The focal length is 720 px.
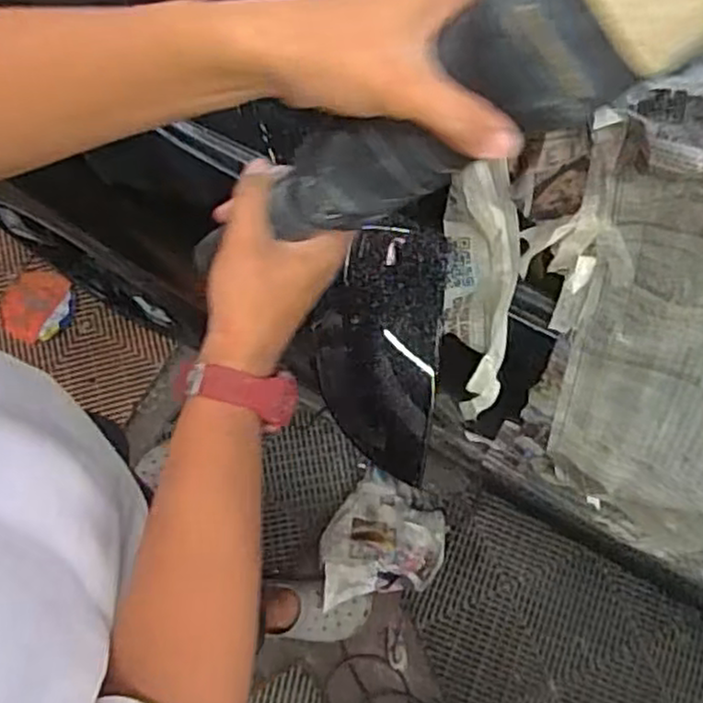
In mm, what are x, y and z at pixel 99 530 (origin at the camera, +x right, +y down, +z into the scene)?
(-162, 115, 468)

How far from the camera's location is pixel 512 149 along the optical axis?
36.1cm

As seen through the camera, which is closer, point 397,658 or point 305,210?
point 305,210

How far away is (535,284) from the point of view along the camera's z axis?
0.66m

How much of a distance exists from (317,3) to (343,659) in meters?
1.35

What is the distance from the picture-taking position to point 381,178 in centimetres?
40.0

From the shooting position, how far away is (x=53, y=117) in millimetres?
370

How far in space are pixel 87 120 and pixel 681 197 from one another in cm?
37.1

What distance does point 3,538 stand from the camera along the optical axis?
0.37 metres

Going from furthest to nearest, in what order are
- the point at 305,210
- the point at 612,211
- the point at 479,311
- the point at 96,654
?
1. the point at 479,311
2. the point at 612,211
3. the point at 305,210
4. the point at 96,654

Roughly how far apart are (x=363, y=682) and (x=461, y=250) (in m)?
1.15

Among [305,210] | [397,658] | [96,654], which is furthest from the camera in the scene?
[397,658]

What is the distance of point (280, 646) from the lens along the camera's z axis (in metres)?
1.44

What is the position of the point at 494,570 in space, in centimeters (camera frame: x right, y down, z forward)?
(29.3, 44.6, 148.8)

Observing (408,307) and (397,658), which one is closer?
(408,307)

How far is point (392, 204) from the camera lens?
0.42m

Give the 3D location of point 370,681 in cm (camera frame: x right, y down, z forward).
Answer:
(3.8, 65.1, 144.7)

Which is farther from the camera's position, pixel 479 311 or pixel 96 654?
pixel 479 311

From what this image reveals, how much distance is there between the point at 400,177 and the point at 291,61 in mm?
87

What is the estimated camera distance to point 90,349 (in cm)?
159.0

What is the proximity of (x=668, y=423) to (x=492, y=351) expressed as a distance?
0.539 ft

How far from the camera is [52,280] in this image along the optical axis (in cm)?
159.0

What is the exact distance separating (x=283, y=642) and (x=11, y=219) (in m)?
0.95
